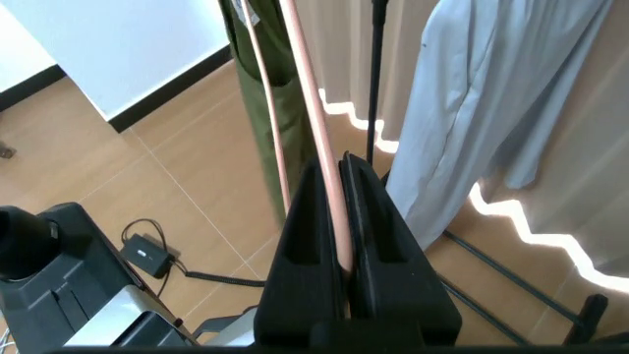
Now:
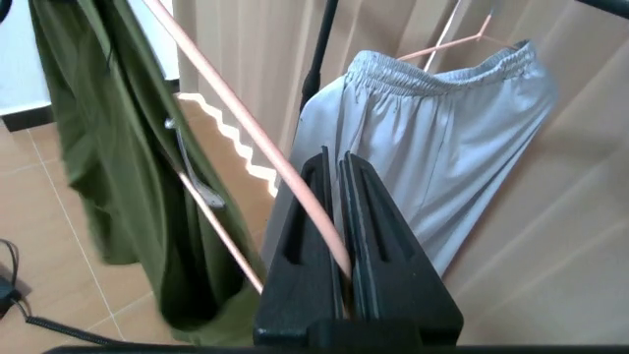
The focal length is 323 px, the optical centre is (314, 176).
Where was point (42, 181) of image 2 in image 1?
[155, 167]
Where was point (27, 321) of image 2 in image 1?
[186, 275]
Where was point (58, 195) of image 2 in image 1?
[171, 174]
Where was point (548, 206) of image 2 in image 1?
out of view
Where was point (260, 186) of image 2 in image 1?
[339, 123]
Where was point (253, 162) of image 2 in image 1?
[326, 102]
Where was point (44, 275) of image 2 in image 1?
[185, 240]
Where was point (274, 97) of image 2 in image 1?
[334, 26]
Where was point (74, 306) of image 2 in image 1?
[214, 259]
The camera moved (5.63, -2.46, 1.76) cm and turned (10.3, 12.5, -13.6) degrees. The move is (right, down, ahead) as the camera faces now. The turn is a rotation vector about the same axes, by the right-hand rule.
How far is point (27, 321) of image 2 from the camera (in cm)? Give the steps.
Same point in image 1: (186, 275)
Lens distortion: too large to triangulate
Depth by eye: about 95.4 cm
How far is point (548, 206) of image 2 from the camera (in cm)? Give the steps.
Same point in image 1: out of view, so can't triangulate
Depth by eye: about 68.3 cm
